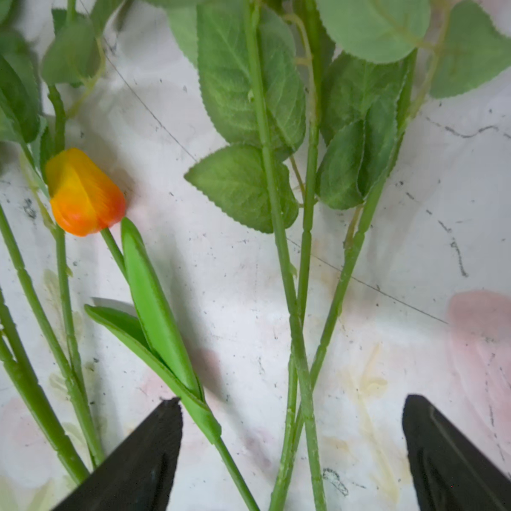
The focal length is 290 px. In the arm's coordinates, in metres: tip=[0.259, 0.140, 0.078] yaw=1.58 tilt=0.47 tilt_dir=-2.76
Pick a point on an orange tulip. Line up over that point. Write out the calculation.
Orange tulip: pixel (87, 201)
Spot straight below the gripper: (312, 344)
Error right in the picture ≈ -0.117 m
Error up in the picture ≈ 0.072 m
Picture right, in the arm's axes = (cos(yaw), sin(yaw)) = (cos(1.58), sin(1.58)) = (-0.009, 1.000)
Picture up, in the arm's axes = (-sin(yaw), cos(yaw)) = (-1.000, -0.009)
Move = error right · picture right + error up · picture up = -0.117 · (-0.009, 1.000) + 0.072 · (-1.000, -0.009) = (-0.071, -0.118) m
New position = tip + move = (0.259, 0.140) + (-0.071, -0.118) = (0.188, 0.022) m
Length of the move = √((-0.071)² + (-0.118)²) = 0.138 m
Lined up before the move (within 0.02 m)? 0.138 ≥ 0.02, so no
